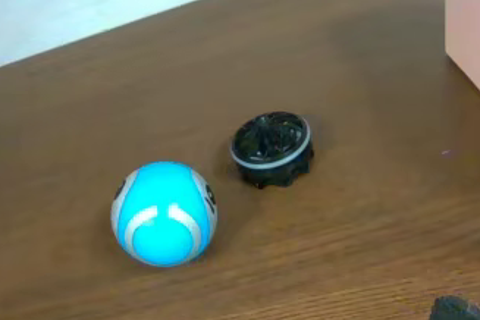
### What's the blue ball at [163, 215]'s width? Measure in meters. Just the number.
0.057

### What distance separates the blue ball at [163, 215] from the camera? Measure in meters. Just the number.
0.250

